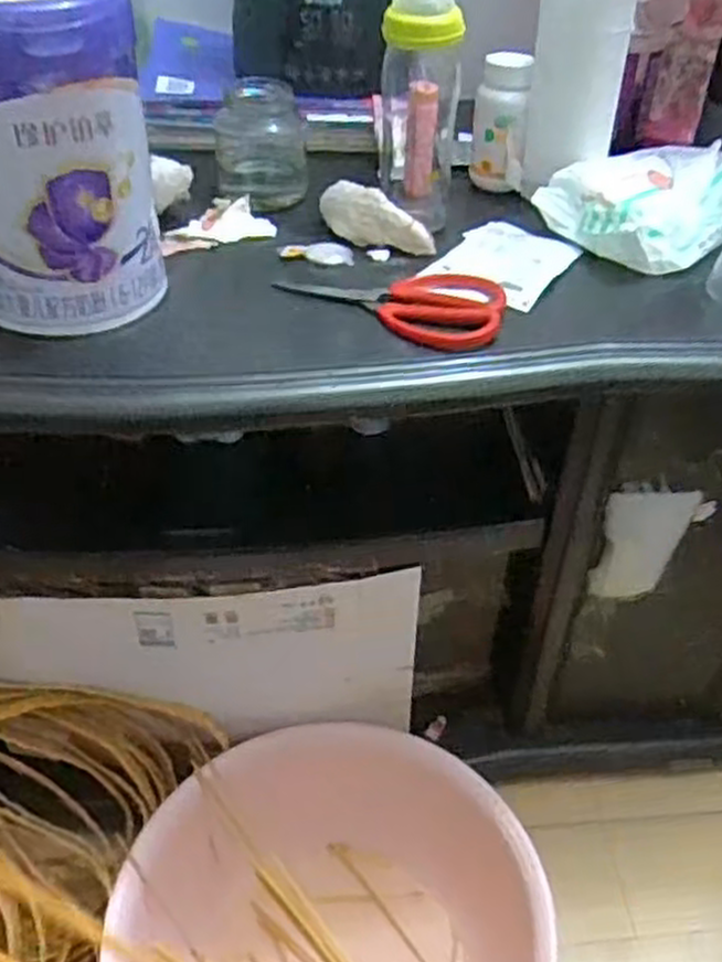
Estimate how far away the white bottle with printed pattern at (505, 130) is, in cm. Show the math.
Edges: (507, 51), (491, 193)
Actual span: about 12.1 cm
Apparent span = sqrt((507 - 491)^2 + (193 - 51)^2) = 143 px
Focal length: about 860 px
Depth = focal length * actual span / apparent span = 860 * 12.1 / 143 = 72.8 cm
